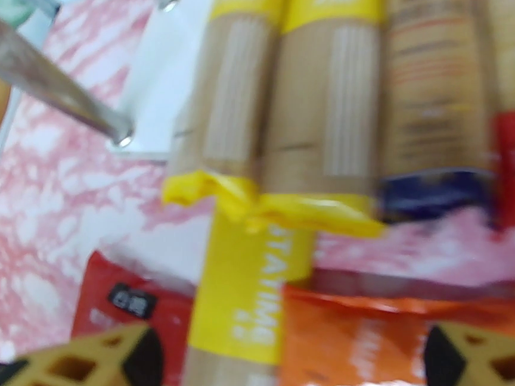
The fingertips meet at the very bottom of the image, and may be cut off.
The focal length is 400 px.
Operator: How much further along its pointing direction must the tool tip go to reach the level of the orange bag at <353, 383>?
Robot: 75 mm.
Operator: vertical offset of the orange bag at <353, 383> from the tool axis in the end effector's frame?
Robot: Down by 147 mm.
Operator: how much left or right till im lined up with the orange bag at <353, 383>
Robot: Right by 37 mm.
